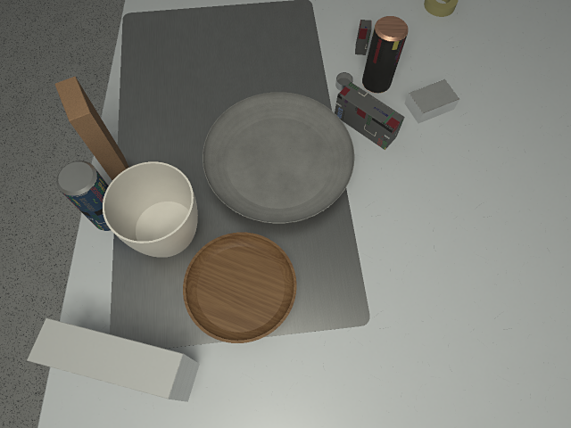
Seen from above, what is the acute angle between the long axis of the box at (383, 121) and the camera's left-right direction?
40 deg

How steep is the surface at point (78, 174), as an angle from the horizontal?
0 deg

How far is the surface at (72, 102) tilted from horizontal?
0 deg

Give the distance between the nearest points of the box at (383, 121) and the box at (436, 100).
50 mm

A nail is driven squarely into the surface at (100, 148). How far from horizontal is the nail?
0 deg

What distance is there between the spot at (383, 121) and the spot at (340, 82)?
149 mm

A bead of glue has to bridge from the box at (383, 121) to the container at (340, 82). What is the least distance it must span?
27 mm

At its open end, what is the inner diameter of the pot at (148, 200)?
118 mm

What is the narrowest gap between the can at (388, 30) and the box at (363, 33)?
40 mm

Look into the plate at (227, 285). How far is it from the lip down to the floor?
15 mm

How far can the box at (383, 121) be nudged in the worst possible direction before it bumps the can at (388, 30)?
47 mm

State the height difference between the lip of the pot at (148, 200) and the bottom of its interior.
99 mm

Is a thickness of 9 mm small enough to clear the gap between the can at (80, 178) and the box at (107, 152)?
yes

